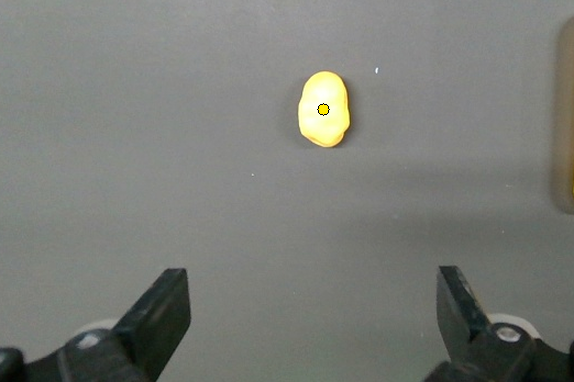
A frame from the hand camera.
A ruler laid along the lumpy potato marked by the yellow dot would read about 9.3 cm.
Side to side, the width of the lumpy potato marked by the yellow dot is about 6.5 cm.
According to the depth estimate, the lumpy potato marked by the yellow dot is 51.1 cm from the camera.
